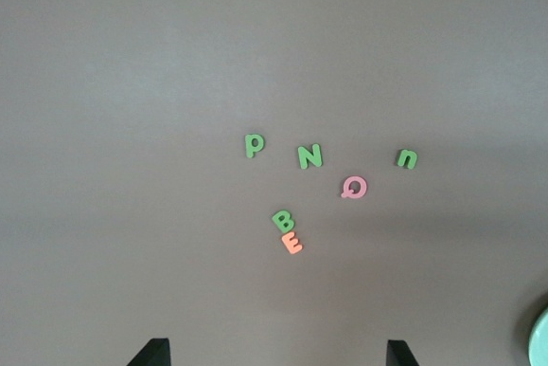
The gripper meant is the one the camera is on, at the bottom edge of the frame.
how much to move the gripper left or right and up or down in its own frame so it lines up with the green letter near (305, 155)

0.6 inches right, then 4.9 inches up.

